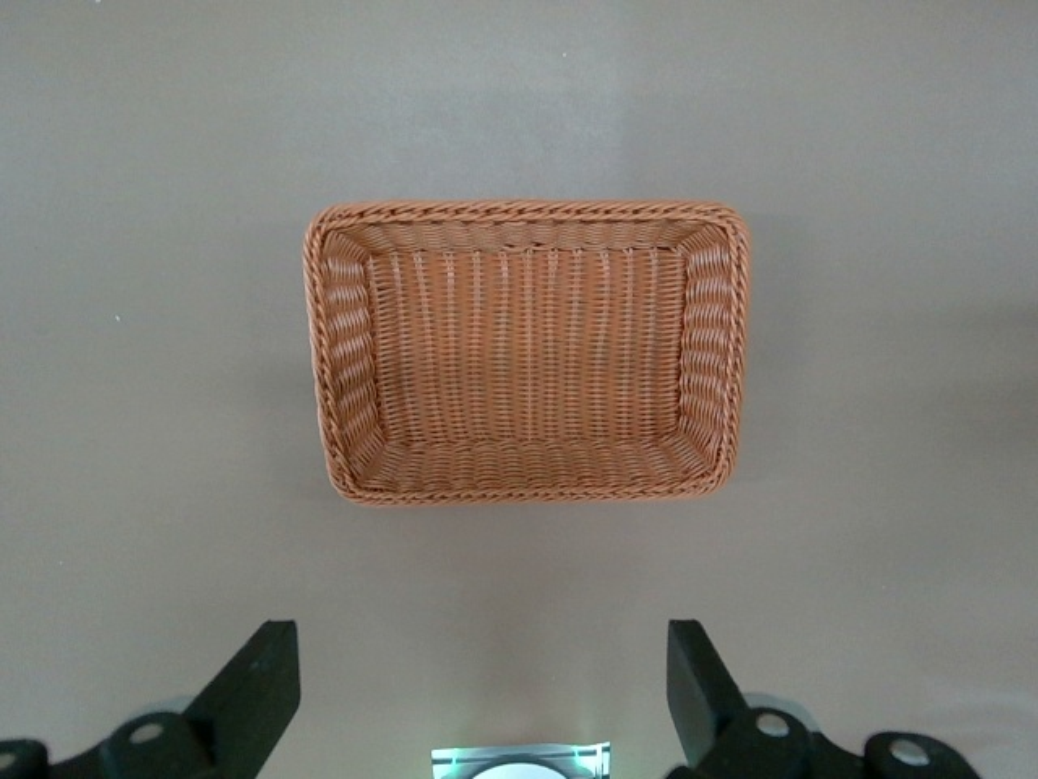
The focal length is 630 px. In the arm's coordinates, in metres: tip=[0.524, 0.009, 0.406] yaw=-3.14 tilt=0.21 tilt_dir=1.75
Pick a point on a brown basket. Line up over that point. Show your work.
Brown basket: at (516, 349)
Spot straight below the gripper: (494, 335)
Error right in the image ≈ 0.018 m
Error up in the image ≈ -0.013 m
Image right, in the arm's axes = (cos(yaw), sin(yaw)) = (cos(-3.14), sin(-3.14)) = (-1.000, -0.002)
Image up, in the arm's axes = (-sin(yaw), cos(yaw)) = (0.002, -1.000)
Move = error right · image right + error up · image up = 0.018 · (-1.000, -0.002) + (-0.013) · (0.002, -1.000) = (-0.018, 0.013) m
Target = tip + move = (0.524, 0.009) + (-0.018, 0.013) = (0.506, 0.022) m
Length of the move = √((-0.018)² + 0.013²) = 0.022 m
Lined up to begin with (within 0.02 m)? 0.022 ≥ 0.02, so no
